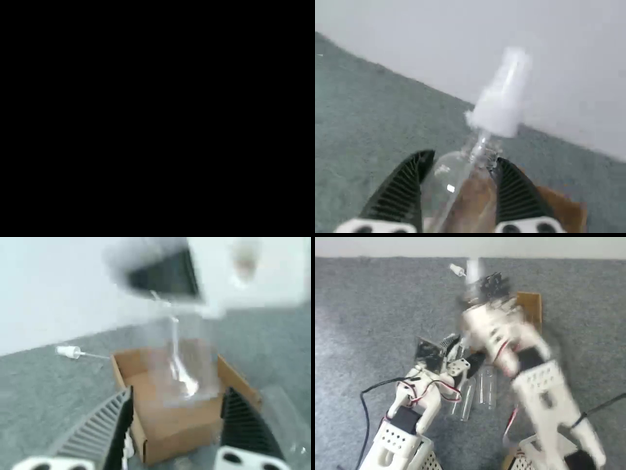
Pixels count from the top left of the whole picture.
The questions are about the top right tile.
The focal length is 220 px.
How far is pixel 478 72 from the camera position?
19.89 inches

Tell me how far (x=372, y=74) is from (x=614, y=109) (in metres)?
0.56

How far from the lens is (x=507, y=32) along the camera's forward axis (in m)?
0.42

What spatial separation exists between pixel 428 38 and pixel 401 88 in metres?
0.14

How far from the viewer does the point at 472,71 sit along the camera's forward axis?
0.51 meters

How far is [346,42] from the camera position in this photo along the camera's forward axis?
59.7cm

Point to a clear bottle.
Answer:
[448,177]

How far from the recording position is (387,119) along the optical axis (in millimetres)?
450

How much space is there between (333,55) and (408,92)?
24.3 centimetres

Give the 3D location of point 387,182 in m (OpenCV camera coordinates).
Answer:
(-0.037, 0.028, 0.093)

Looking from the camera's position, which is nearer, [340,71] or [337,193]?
[337,193]

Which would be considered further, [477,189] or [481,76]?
[481,76]

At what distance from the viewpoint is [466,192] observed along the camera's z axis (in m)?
0.12

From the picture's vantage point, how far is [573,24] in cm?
36.4

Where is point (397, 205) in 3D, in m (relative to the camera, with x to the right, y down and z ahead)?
(-0.030, 0.034, 0.084)

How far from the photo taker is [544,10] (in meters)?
0.36

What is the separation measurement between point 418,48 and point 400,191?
1.591ft

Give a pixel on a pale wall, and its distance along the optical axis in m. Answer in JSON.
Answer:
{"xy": [412, 34], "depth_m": 0.502}

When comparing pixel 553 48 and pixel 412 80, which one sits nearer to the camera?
pixel 553 48
